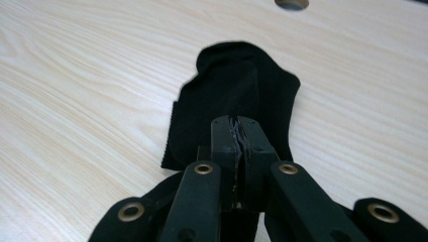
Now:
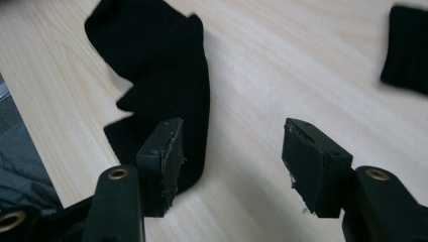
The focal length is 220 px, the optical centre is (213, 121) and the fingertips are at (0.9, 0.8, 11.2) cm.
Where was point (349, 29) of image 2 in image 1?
[148, 122]
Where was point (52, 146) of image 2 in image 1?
out of view
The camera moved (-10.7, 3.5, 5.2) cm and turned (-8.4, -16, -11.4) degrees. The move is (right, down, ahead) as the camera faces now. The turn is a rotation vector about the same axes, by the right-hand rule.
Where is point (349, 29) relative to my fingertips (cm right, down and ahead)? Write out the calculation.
Match in image 1: (148, 122)
Lens distortion: small
Corrected for the turn = (148, 122) rotated by (8.4, 16, 11.4) degrees = (215, 84)
Disparity in x = 215 - 349 = -134 px
Pixels from centre = 215 - 213 = 2 px
Depth = (focal length * move right - pixels from centre * move ahead) / disparity = (220 * (-10.7) - 2 * 5.2) / (-134) = (-2354 - 10.4) / (-134) = -2364.4 / (-134) = 17.6 cm
Right of the camera ≈ 11.1 cm
Down from the camera ≈ -7.5 cm
Offset = (right, down, depth) - fingertips = (11.1, -7.5, 17.6) - (0.9, 0.8, 11.2) = (10.2, -8.3, 6.4) cm
Between the fingers? no
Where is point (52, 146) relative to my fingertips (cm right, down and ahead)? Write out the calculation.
Match in image 1: out of view, so can't triangulate
Depth by eye ≈ 18.2 cm
Right of the camera = (x - centre x) * depth / focal length = (52 - 213) * 18.2 / 220 = -13.3 cm
Down from the camera = (y - centre y) * depth / focal length = (146 - 121) * 18.2 / 220 = 2.1 cm
Offset = (right, down, depth) - fingertips = (-13.3, 2.1, 18.2) - (0.9, 0.8, 11.2) = (-14.2, 1.3, 7.0) cm
Between the fingers? no
